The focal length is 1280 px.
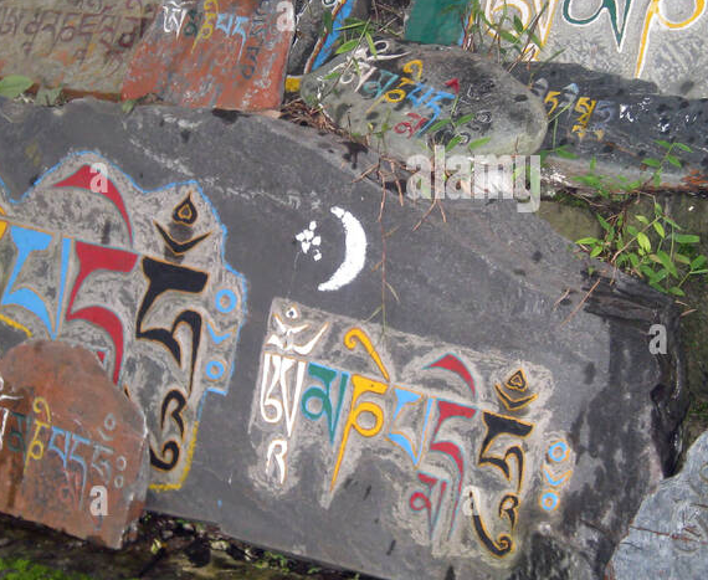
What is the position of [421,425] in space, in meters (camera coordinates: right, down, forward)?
(0.17, 0.33, 3.17)

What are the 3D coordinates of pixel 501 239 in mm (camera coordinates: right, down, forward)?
(364, -126, 3137)

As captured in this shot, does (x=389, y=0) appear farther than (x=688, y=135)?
Yes

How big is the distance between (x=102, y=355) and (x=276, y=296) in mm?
597

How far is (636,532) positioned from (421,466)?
582 mm

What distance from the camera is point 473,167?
3206 mm

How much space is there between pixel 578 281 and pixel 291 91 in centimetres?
113

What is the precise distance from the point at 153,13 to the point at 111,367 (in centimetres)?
112

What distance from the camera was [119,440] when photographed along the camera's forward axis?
11.6 ft

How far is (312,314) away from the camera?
3342 mm

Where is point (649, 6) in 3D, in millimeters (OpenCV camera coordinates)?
(796, -765, 3377)

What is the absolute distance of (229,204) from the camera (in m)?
3.48

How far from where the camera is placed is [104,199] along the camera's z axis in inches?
146

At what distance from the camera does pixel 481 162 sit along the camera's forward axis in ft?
10.5

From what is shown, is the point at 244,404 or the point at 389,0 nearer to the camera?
the point at 244,404

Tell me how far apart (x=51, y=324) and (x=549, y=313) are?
1.55m

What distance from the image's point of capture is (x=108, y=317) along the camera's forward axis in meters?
3.69

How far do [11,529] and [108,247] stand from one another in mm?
816

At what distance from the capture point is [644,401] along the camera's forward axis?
115 inches

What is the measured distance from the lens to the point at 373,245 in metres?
3.27
